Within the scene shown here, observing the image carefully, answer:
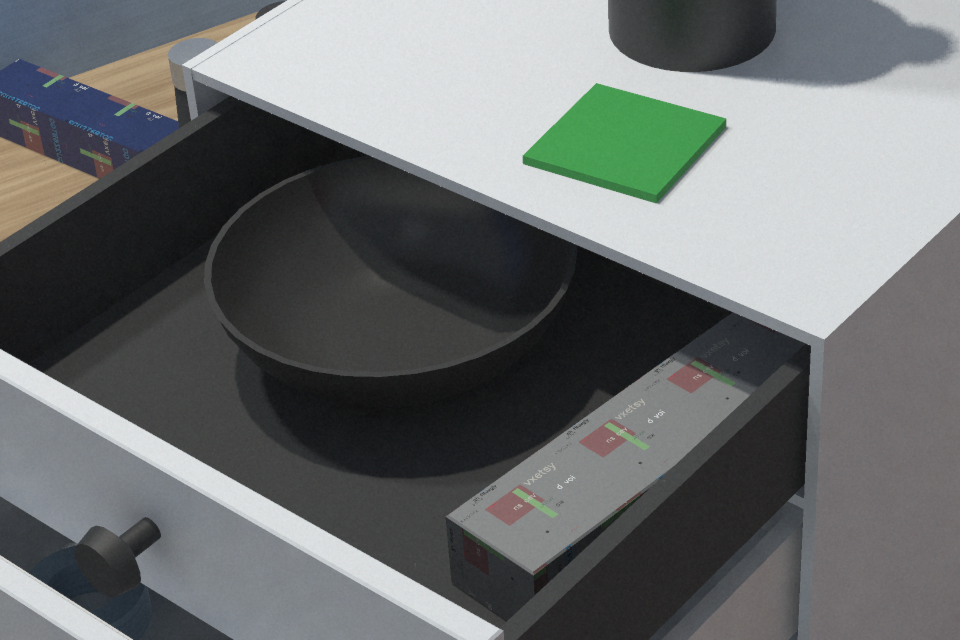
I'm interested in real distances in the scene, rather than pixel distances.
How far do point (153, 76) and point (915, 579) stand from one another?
845 millimetres

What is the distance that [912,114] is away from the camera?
3.073 ft

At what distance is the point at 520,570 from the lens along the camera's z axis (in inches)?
31.57

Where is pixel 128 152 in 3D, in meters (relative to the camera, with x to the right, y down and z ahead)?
(-0.241, -0.115, 1.506)

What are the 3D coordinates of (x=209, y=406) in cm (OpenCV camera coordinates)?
(-11.5, 3.7, 93.7)

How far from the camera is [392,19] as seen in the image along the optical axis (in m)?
1.024

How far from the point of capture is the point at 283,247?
3.222 ft

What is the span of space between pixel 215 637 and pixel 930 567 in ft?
1.069

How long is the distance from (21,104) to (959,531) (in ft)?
2.643

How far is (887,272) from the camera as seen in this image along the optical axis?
0.851 m

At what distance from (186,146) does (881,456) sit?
1.113 ft

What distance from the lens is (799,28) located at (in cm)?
99.7

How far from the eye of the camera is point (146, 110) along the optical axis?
5.045 feet

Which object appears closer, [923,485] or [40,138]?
[923,485]

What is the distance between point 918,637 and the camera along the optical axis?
102.8 centimetres

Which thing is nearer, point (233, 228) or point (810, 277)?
point (810, 277)

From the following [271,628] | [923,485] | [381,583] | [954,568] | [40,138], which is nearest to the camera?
[381,583]
